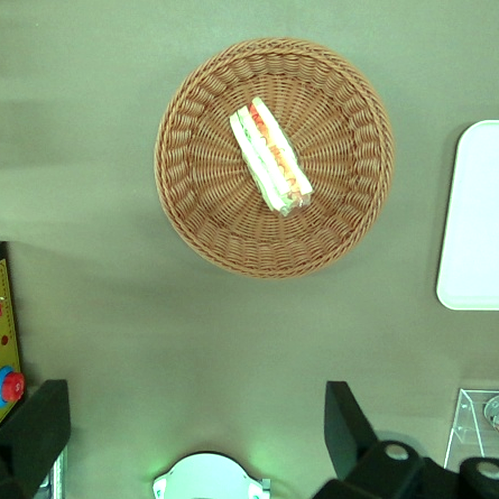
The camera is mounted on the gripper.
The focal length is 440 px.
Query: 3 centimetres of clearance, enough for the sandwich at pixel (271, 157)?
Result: no
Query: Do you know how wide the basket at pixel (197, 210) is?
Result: Close to 29 centimetres.
